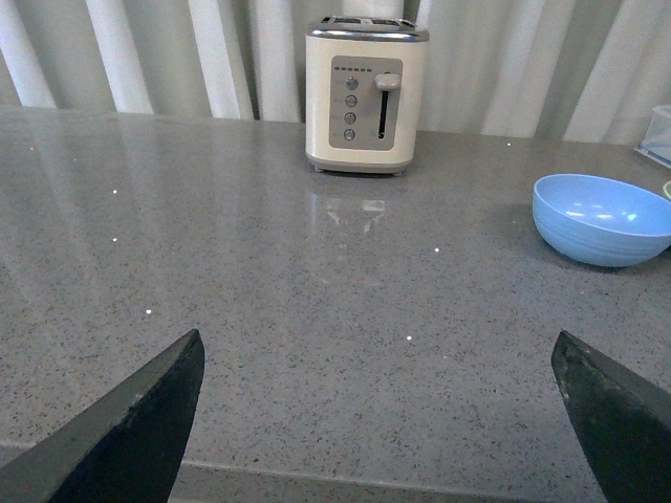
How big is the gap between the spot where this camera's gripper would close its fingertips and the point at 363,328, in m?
0.222

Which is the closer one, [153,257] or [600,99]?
[153,257]

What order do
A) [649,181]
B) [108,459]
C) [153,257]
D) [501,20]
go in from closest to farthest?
1. [108,459]
2. [153,257]
3. [649,181]
4. [501,20]

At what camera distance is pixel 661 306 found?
0.354m

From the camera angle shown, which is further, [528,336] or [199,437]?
[528,336]

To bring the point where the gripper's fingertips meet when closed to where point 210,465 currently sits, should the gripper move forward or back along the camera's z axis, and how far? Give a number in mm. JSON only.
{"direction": "forward", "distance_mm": 123}

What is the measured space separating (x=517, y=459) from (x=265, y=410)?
14.7cm

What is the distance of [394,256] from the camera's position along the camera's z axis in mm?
413

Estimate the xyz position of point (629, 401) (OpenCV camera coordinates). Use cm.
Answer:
(5.4, 2.7, 7.7)

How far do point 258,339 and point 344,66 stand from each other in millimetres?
343

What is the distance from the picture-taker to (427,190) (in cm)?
55.5

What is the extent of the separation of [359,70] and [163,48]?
0.475 metres

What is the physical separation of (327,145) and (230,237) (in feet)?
0.640

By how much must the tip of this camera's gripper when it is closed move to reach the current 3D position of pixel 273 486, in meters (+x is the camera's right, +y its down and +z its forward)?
(-0.042, 0.101, 0.120)

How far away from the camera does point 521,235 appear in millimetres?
454

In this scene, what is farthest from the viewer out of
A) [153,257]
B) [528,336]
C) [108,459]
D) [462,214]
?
[462,214]

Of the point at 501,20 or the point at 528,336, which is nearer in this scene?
the point at 528,336

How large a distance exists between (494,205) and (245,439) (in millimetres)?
410

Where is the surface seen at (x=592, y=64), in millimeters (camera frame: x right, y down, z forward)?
(439, -329, 706)

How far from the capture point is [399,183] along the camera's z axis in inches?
22.45

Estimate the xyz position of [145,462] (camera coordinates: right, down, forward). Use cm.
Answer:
(-3.4, 3.7, 7.5)

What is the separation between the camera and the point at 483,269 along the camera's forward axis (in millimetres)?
394

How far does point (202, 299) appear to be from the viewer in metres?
0.345

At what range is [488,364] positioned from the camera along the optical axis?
11.51 inches

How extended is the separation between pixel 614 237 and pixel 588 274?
5.0cm

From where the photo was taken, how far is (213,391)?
0.266 meters

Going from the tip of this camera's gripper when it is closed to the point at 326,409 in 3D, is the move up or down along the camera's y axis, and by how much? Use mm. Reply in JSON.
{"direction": "down", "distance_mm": 72}
